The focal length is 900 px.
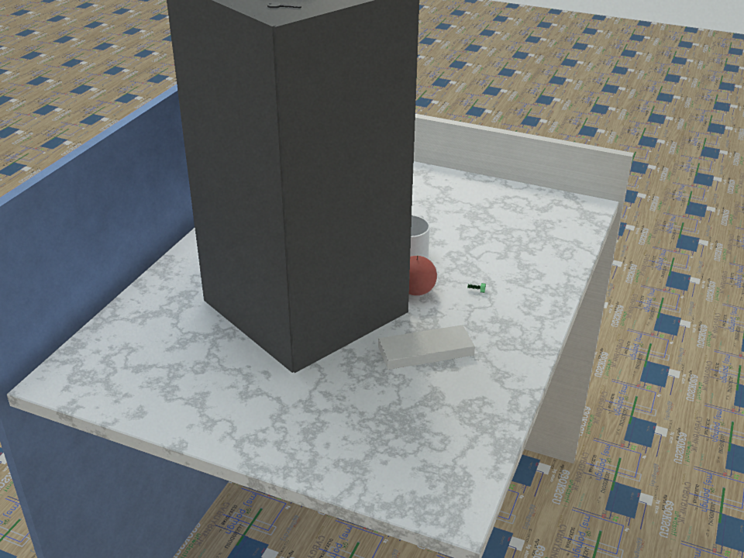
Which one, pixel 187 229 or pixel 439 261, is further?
pixel 187 229

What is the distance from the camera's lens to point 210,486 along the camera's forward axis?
2371 millimetres

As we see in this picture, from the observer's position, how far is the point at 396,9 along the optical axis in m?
1.344

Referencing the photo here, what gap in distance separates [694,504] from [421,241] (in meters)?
1.199

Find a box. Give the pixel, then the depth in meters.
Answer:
(425, 346), 1.586 meters

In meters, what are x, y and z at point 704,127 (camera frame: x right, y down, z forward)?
(1.619, -0.737, 4.366)

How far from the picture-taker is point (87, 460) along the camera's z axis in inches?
71.35

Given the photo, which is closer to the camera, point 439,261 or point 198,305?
point 198,305

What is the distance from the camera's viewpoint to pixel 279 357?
1.574m

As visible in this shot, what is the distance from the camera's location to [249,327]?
161.9cm

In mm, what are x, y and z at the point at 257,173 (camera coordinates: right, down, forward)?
(-177, -164, 1388)

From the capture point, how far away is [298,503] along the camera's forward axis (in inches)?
53.19

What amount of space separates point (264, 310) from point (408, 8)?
0.556 meters

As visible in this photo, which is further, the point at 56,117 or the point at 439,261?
the point at 56,117

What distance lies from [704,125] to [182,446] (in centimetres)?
367.7

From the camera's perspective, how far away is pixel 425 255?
1.824 m

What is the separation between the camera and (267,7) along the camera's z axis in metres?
1.277

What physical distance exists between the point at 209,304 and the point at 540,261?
0.677 m
